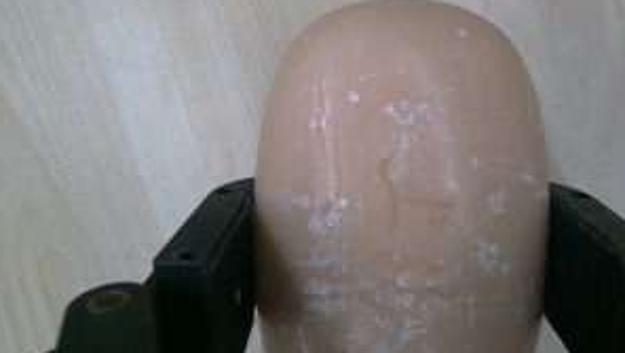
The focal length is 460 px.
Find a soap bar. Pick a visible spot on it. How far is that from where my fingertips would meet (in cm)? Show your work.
Where the fingertips would meet: at (386, 201), depth: about 11.2 cm
Soap bar: at (402, 195), depth: about 6.7 cm
Ahead = object depth - fingertip depth = 6.7 - 11.2 = -4.5 cm
Right of the fingertips: about -0.1 cm
Down from the fingertips: about -0.4 cm
Total distance = sqrt(ahead^2 + right^2 + down^2) = sqrt((-4.5)^2 + (-0.1)^2 + (-0.4)^2) = 4.5 cm
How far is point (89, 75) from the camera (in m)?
0.142
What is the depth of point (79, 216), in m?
0.139
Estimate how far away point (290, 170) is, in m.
0.073
